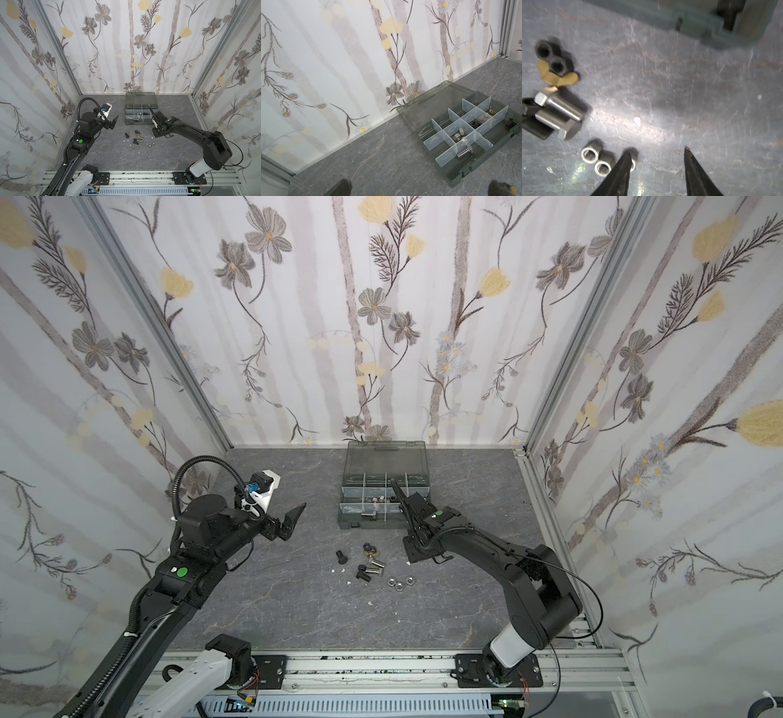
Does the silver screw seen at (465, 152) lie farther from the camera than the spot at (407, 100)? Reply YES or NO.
NO

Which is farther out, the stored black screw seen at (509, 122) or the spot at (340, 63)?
The spot at (340, 63)

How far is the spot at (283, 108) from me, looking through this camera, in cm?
51.7 cm

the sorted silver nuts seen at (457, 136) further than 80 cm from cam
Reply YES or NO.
NO

